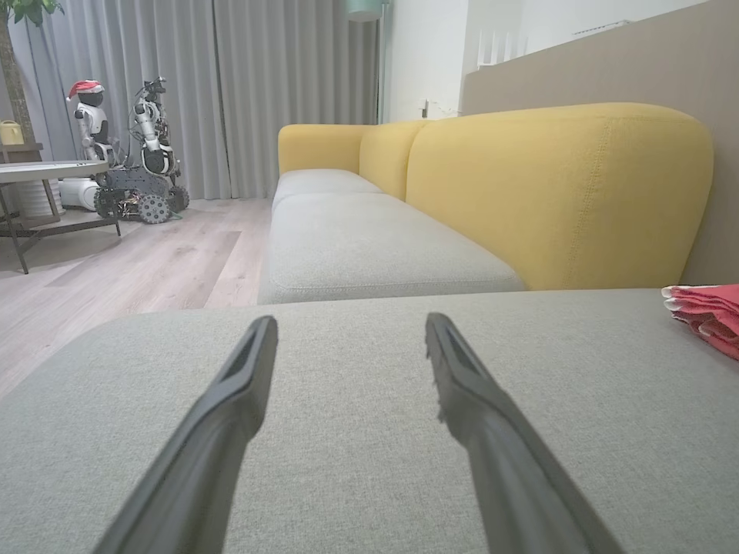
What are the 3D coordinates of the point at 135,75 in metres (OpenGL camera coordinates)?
(-2.035, 1.762, -3.173)

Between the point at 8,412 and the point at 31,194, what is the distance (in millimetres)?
3161

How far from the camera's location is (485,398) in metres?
0.075

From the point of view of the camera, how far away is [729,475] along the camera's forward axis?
0.285m

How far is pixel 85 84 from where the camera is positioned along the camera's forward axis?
289.0 centimetres

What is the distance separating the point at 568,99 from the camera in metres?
1.207

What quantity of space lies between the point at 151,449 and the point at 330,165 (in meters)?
2.809

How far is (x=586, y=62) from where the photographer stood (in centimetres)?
112.1

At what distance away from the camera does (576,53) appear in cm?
116.1

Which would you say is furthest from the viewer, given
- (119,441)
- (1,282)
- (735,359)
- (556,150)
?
(1,282)

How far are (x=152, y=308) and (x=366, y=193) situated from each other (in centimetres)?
100.0

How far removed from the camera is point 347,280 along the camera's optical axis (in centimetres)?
75.2

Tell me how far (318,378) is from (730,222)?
0.883 m

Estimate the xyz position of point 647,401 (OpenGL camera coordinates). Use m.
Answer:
(0.261, -0.117, -0.355)

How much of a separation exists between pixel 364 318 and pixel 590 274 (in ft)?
1.756

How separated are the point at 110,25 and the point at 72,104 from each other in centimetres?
72.9

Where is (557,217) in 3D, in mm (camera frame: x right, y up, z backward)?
(382, 121, -790)

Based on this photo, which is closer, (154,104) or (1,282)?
(1,282)

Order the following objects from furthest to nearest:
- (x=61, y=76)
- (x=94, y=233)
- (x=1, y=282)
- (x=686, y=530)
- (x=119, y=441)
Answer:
(x=61, y=76), (x=94, y=233), (x=1, y=282), (x=119, y=441), (x=686, y=530)

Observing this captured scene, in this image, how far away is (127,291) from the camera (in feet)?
4.906

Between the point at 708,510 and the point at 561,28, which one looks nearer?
the point at 708,510

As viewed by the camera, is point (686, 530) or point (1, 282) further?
point (1, 282)

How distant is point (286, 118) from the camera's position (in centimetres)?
354.7
